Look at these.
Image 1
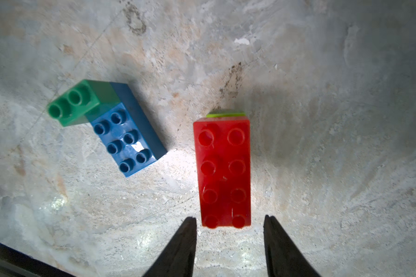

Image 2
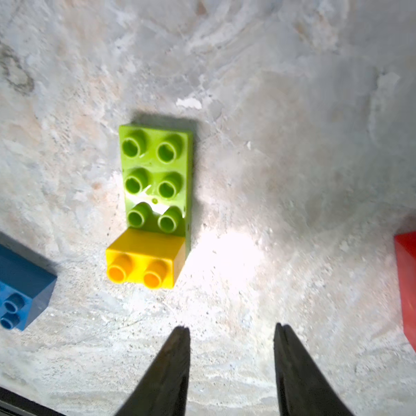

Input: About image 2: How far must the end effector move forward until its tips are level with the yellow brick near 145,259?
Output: The forward distance from the fingertips along the approach axis to the yellow brick near 145,259 is 21 mm.
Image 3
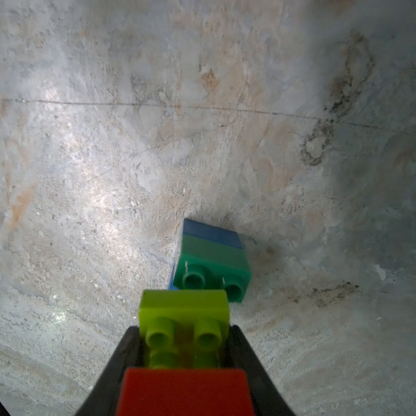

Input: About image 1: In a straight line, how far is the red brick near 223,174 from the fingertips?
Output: The distance from the fingertips to the red brick near 223,174 is 29 mm.
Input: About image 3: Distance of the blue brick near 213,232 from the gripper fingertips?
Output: From the end effector fingertips to the blue brick near 213,232 it is 52 mm.
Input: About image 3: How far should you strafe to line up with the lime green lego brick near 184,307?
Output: For the fingers to line up with the lime green lego brick near 184,307, the hand should shift 2 mm right.
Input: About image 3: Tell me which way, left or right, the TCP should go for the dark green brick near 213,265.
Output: With the gripper as reference, the dark green brick near 213,265 sits to the right.
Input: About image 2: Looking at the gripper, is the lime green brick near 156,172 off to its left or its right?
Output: To reach the lime green brick near 156,172, the hand has to go left.
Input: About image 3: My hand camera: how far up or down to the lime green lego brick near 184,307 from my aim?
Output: Relative to where the jaws point in the wrist view, the lime green lego brick near 184,307 is 24 mm up.
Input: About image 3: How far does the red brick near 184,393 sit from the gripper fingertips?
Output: The distance separating the red brick near 184,393 from the fingertips is 41 mm.
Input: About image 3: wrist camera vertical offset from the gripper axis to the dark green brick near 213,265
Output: The up/down move of the end effector in its own frame that lines it up with the dark green brick near 213,265 is 19 mm up.
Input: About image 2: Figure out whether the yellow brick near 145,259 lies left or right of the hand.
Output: Relative to my fingers, the yellow brick near 145,259 is on my left.
